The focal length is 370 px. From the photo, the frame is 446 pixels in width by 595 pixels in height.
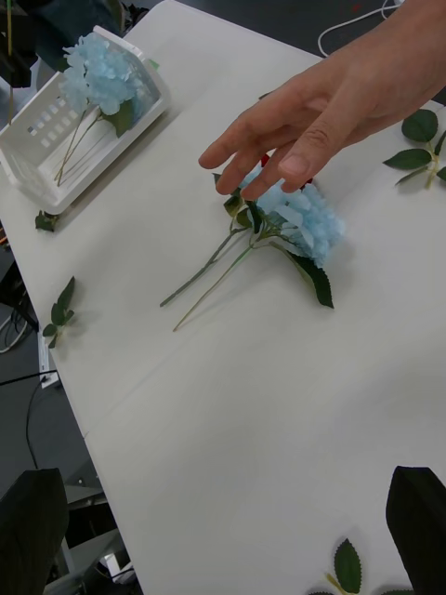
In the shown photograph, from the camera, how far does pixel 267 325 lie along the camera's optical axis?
0.50 meters

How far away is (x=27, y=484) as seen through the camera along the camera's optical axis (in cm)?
9.1

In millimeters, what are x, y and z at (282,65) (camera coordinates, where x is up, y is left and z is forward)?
(445, -123, 689)

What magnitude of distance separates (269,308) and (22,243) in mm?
651

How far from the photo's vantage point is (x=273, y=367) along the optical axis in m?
0.48

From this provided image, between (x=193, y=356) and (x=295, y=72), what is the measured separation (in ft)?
1.81

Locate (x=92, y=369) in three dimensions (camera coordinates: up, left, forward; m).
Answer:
(-0.119, 0.212, 0.612)

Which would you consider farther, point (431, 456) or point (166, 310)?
point (166, 310)

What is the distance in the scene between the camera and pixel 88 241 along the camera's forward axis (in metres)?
0.74

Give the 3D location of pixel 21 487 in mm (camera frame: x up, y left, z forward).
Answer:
(-47, 49, 90)

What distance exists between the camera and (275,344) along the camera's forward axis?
488 millimetres

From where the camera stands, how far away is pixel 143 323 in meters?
0.60

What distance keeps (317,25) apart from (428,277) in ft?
6.50

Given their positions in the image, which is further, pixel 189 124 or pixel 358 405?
pixel 189 124

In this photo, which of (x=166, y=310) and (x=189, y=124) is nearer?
(x=166, y=310)

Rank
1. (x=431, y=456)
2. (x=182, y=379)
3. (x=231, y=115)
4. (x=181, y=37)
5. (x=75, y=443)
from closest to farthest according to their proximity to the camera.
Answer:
(x=431, y=456) < (x=182, y=379) < (x=231, y=115) < (x=181, y=37) < (x=75, y=443)

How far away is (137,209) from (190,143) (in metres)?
0.17

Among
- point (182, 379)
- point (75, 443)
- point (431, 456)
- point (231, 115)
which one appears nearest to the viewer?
point (431, 456)

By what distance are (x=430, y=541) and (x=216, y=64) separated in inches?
35.43

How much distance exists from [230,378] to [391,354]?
0.20 meters

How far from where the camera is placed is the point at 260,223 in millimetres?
502

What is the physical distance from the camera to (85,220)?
778mm

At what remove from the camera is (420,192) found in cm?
48.0
